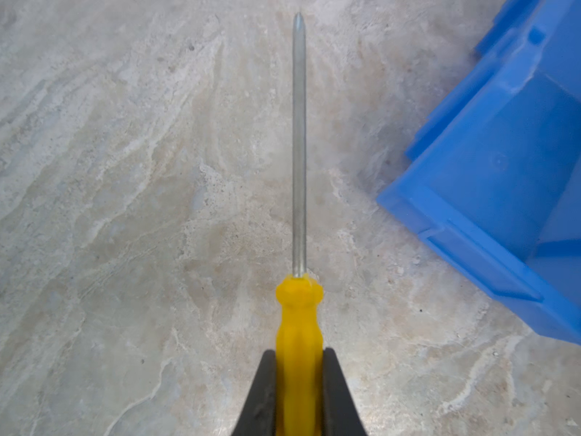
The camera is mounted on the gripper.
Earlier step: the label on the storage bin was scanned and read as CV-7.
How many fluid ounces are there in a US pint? 16 US fluid ounces
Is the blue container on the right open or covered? It is open, with no lid over it.
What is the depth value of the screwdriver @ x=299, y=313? 3.4 inches
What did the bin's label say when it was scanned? The bin's label read CV-7.
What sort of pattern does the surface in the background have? Mottled, stone-like with pale veins
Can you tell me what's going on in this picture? A yellow-handled screwdriver sits between two dark gripper fingers above a grey stone-like surface, with a blue plastic bin at the right.
